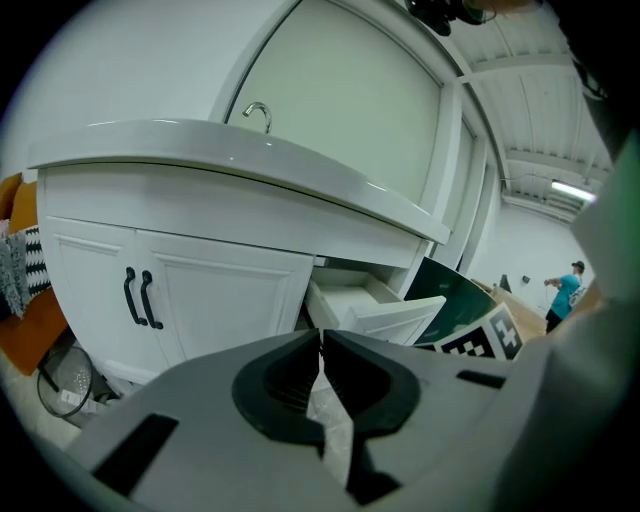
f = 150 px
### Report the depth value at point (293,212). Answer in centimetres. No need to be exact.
About 22cm.

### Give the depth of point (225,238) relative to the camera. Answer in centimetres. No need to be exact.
About 20cm.

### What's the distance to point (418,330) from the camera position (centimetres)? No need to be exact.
About 30cm.

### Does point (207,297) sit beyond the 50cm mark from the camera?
No.

